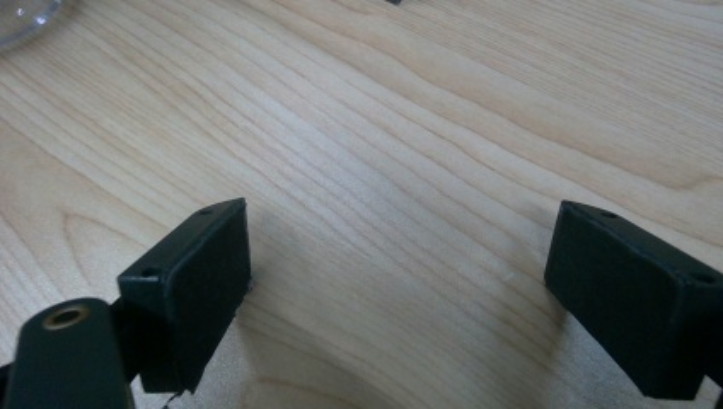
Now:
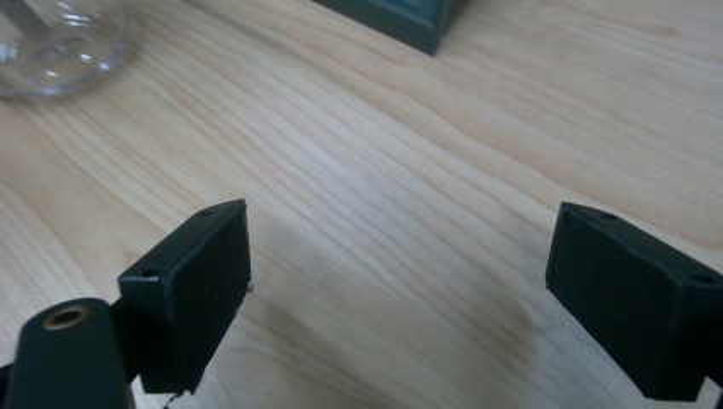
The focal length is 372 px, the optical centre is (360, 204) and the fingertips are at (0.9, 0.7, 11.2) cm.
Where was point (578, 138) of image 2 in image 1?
[547, 83]
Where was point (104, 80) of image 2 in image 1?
[41, 36]
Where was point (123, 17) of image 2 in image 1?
out of view
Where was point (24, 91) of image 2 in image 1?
out of view
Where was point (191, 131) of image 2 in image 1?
[137, 87]
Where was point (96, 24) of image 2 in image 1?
out of view
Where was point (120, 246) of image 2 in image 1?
[56, 206]
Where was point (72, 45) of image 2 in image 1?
out of view
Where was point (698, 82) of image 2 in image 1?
[672, 23]
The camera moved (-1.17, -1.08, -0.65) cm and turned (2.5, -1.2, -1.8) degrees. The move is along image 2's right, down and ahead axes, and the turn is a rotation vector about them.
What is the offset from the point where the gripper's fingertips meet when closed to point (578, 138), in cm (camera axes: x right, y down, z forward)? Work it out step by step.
Match in image 1: (547, 83)
Lens distortion: small
With the camera's turn undone = (547, 83) rotated by (-2.5, 1.2, 1.8) degrees = (558, 106)
Shift in y = 106 - 138 = -32 px
Pixels from centre = 106 - 204 = -98 px
Depth = (focal length * move down - pixels from centre * move ahead) / shift = (372 * (-1.08) - (-98) * (-0.65)) / (-32) = (-401.76 - 63.7) / (-32) = -465.46 / (-32) = 14.5 cm
Right of the camera = (x - centre x) * depth / focal length = (578 - 360) * 14.5 / 372 = 8.5 cm
Down from the camera = (y - centre y) * depth / focal length = (138 - 204) * 14.5 / 372 = -2.6 cm
From the fingertips = (right, down, depth) - fingertips = (8.5, -2.6, 14.5) - (0.9, 0.7, 11.2) = (7.6, -3.3, 3.3) cm
Would the fingertips close on that exact spot? no
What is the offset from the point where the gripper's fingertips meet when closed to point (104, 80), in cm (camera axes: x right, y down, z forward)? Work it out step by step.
Match in image 1: (41, 36)
Lens distortion: small
With the camera's turn undone = (41, 36) rotated by (-2.5, 1.2, 1.8) degrees = (65, 48)
Shift in x = 65 - 104 = -39 px
Pixels from centre = 65 - 360 = -295 px
Depth = (focal length * move right - pixels from centre * move ahead) / shift = (372 * (-1.17) - (-295) * (-0.65)) / (-39) = (-435.24 - 191.75) / (-39) = -626.99 / (-39) = 16.1 cm
Right of the camera = (x - centre x) * depth / focal length = (104 - 360) * 16.1 / 372 = -11.1 cm
Down from the camera = (y - centre y) * depth / focal length = (80 - 204) * 16.1 / 372 = -5.4 cm
From the fingertips = (right, down, depth) - fingertips = (-11.1, -5.4, 16.1) - (0.9, 0.7, 11.2) = (-12.0, -6.1, 4.9) cm
Would the fingertips close on that exact spot? no
